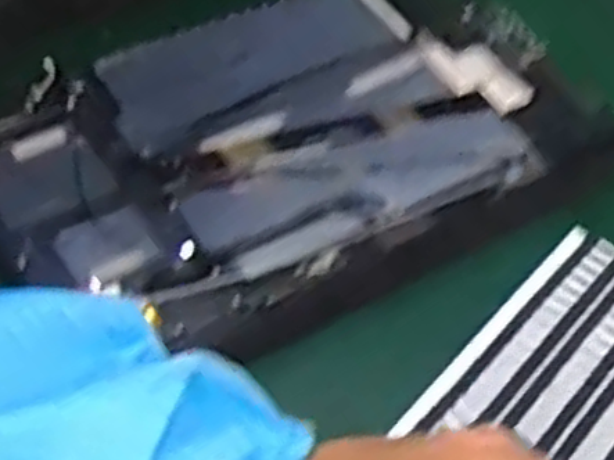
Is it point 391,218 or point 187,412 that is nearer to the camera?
point 187,412

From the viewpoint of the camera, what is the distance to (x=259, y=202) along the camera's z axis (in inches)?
14.95

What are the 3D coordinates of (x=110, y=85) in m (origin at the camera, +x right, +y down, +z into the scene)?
(-0.080, -0.059, 0.419)

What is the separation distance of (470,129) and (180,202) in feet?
0.400

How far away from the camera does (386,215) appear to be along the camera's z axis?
37.7 centimetres

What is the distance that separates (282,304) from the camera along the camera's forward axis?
35.3 cm

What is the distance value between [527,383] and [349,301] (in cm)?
7.1

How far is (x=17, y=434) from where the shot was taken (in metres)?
0.257

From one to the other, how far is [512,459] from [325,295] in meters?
0.097

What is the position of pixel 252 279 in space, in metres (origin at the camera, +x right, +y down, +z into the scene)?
(-0.019, 0.017, 0.355)

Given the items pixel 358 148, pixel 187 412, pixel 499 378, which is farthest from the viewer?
pixel 358 148

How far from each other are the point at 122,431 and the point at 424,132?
0.663 ft

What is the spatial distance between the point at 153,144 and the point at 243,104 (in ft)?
0.143

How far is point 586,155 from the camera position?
1.334 ft

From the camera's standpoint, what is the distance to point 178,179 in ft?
1.275

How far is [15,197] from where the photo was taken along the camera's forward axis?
0.378 m

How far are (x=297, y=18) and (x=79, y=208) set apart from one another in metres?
0.145

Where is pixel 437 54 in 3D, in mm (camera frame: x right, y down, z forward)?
(56, -76, 438)

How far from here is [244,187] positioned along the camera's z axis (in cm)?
38.7

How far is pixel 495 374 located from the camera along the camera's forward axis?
1.180ft

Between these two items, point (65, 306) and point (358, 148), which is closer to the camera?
point (65, 306)

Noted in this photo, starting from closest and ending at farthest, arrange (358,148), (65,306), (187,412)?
(187,412) → (65,306) → (358,148)

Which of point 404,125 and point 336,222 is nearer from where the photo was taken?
point 336,222
